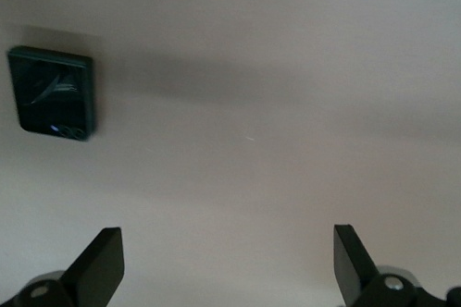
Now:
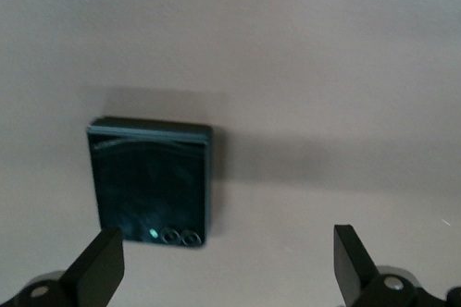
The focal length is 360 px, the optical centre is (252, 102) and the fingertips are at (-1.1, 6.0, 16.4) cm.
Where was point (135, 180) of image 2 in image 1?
[40, 90]
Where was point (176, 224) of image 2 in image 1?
[68, 122]
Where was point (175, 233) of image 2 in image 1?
[67, 129]
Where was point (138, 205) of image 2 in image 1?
[43, 108]
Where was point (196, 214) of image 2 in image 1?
[82, 117]
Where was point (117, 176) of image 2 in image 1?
[27, 85]
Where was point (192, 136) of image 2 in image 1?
[74, 62]
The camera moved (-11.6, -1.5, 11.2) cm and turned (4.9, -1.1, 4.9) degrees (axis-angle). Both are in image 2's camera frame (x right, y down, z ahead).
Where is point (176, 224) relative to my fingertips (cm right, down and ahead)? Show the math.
Match in image 1: (68, 122)
Lens distortion: small
Corrected for the turn = (68, 122) rotated by (-4.9, 1.1, -4.9) degrees = (78, 168)
Shift in x = 78 - 176 = -98 px
Pixels from centre = 78 - 252 = -174 px
Depth = (focal length * move right - pixels from centre * move ahead) / shift = (360 * (-11.6) - (-174) * 11.2) / (-98) = (-4176 - (-1948.8)) / (-98) = -2227.2 / (-98) = 22.7 cm
Right of the camera = (x - centre x) * depth / focal length = (176 - 252) * 22.7 / 360 = -4.8 cm
Down from the camera = (y - centre y) * depth / focal length = (224 - 102) * 22.7 / 360 = 7.7 cm
Offset = (right, down, depth) - fingertips = (-4.8, 7.7, 22.7) - (-1.1, 6.0, 16.4) = (-3.7, 1.7, 6.3) cm
Would the fingertips close on that exact spot? no
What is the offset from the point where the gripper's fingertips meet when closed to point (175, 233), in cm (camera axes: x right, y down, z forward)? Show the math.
Match in image 1: (67, 129)
Lens distortion: small
Corrected for the turn = (67, 129) rotated by (-4.9, 1.1, -4.9) degrees = (78, 175)
Shift in x = 78 - 175 = -97 px
Pixels from centre = 78 - 252 = -174 px
Depth = (focal length * move right - pixels from centre * move ahead) / shift = (360 * (-11.6) - (-174) * 11.2) / (-97) = (-4176 - (-1948.8)) / (-97) = -2227.2 / (-97) = 23.0 cm
Right of the camera = (x - centre x) * depth / focal length = (175 - 252) * 23.0 / 360 = -4.9 cm
Down from the camera = (y - centre y) * depth / focal length = (233 - 102) * 23.0 / 360 = 8.4 cm
Offset = (right, down, depth) - fingertips = (-4.9, 8.4, 23.0) - (-1.1, 6.0, 16.4) = (-3.8, 2.4, 6.6) cm
Would the fingertips close on that exact spot? no
